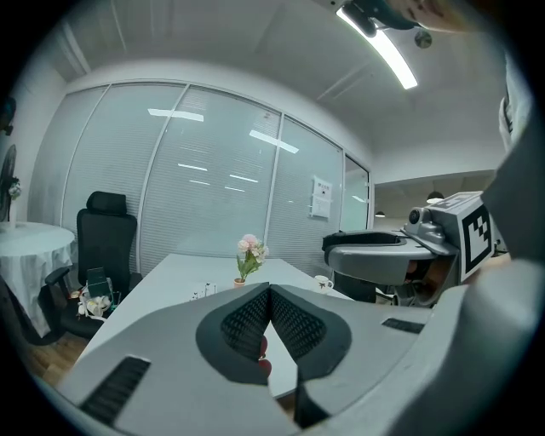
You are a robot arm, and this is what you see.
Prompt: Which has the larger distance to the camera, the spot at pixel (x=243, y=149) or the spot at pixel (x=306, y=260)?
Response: spot at pixel (x=306, y=260)

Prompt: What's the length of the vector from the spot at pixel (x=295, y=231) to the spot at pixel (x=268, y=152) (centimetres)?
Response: 88.6

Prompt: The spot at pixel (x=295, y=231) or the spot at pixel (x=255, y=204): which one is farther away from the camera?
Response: spot at pixel (x=295, y=231)

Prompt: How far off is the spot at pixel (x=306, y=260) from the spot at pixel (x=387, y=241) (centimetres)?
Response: 142.9

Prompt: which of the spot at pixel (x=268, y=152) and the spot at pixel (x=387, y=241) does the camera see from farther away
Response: spot at pixel (x=268, y=152)

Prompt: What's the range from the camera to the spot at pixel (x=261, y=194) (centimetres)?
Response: 120.0

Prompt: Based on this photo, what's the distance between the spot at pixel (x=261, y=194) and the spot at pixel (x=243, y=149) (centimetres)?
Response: 46.8

